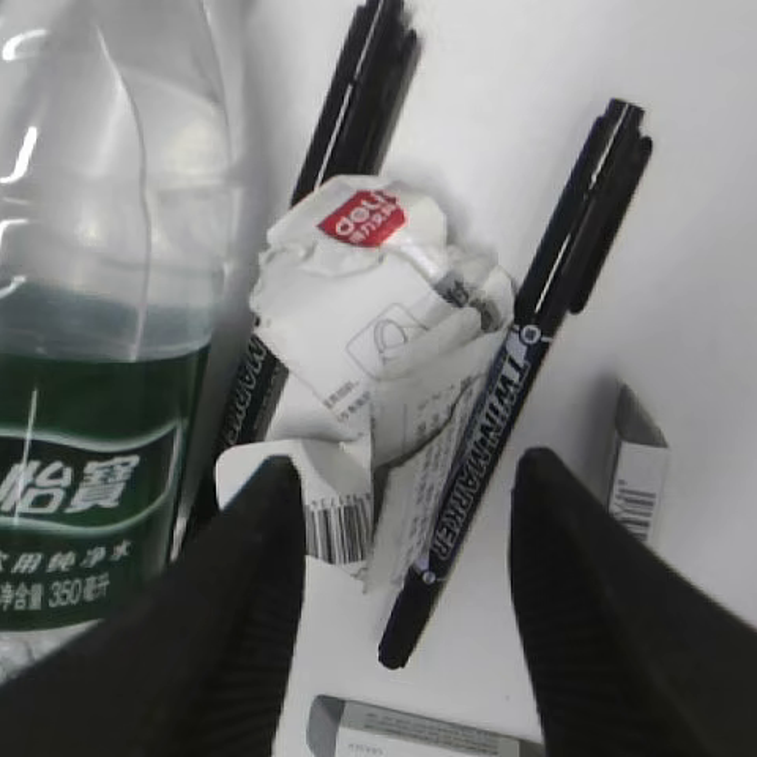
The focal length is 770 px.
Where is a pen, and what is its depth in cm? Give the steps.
Position in the image: (533, 346)
Edges: (393, 666), (635, 106)
Size in pixels = sqrt((635 - 393)^2 + (666 - 106)^2) = 610 px
Actual size: about 13.8 cm
Distance = focal length * actual size / size in pixels = 770 * 13.8 / 610 = 17.4 cm
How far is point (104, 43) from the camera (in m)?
0.12
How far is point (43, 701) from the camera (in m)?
0.06
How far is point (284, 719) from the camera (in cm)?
20.2
